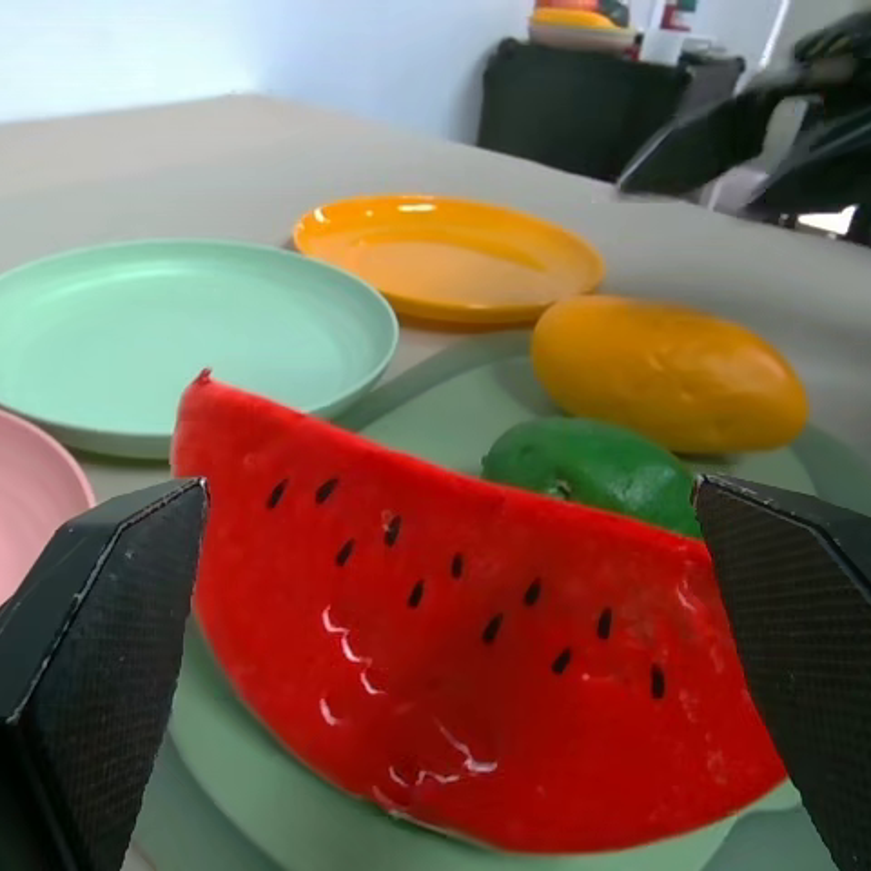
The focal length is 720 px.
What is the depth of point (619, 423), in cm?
28.2
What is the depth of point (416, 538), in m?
0.145
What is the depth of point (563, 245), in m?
0.474
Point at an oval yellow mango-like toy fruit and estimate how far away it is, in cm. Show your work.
Location: (685, 376)
Opposite edges: (534, 330), (806, 421)
Size in pixels = sqrt((806 - 534)**2 + (421 - 330)**2) = 287 px
Actual size ~ 11.2 cm
Depth = focal length * actual size / size in pixels = 720 * 11.2 / 287 = 28.1 cm
